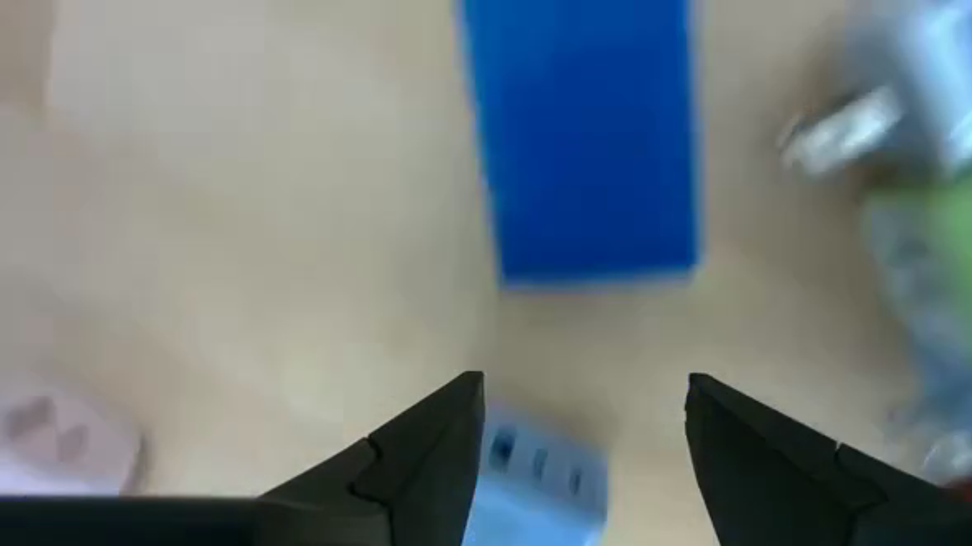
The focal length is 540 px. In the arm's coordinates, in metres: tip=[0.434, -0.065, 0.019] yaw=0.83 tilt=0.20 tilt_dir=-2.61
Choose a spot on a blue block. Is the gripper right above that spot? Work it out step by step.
Blue block: at (578, 60)
Going straight down, the gripper lands at: (592, 355)
Offset right in the image ~ -0.001 m
Offset up in the image ~ 0.062 m
Image right, in the arm's axes = (cos(yaw), sin(yaw)) = (cos(0.83), sin(0.83)) = (0.675, 0.738)
Image up, in the arm's axes = (-sin(yaw), cos(yaw)) = (-0.738, 0.675)
Move = offset right * image right + offset up * image up = -0.001 * (0.675, 0.738) + 0.062 * (-0.738, 0.675) = (-0.046, 0.041) m
New position = tip + move = (0.434, -0.065) + (-0.046, 0.041) = (0.388, -0.024) m
Length of the move = sqrt((-0.046)**2 + 0.041**2) = 0.062 m
Lined up (within 0.02 m)? 0.062 >= 0.02, so no
